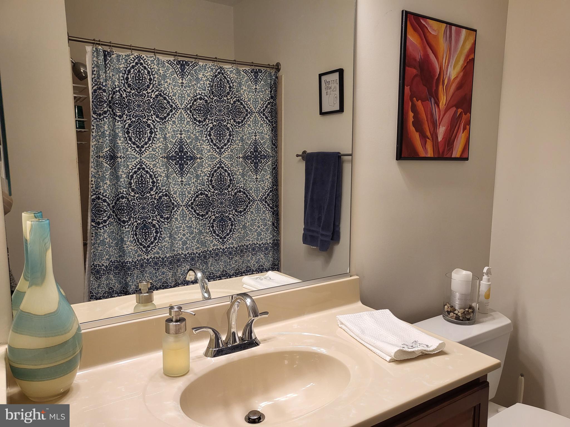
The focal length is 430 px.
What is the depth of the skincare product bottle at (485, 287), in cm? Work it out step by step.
Opposite edges: (487, 266), (483, 313)
Physical span ≈ 19.9 cm
Span in pixels = √((487 - 483)² + (313 - 266)²) = 47 px
Depth = focal length × physical span / span in pixels = 430 × 19.9 / 47 = 182.1 cm
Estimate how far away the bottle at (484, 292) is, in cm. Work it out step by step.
Opposite edges: (487, 266), (483, 313)
Physical span ≈ 20.0 cm
Span in pixels = √((487 - 483)² + (313 - 266)²) = 47 px
Depth = focal length × physical span / span in pixels = 430 × 20.0 / 47 = 183.0 cm
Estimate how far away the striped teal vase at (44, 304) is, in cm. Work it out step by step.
Opposite edges: (48, 220), (24, 394)
Physical span ≈ 38.0 cm
Span in pixels = √((48 - 24)² + (394 - 220)²) = 176 px
Depth = focal length × physical span / span in pixels = 430 × 38.0 / 176 = 92.8 cm
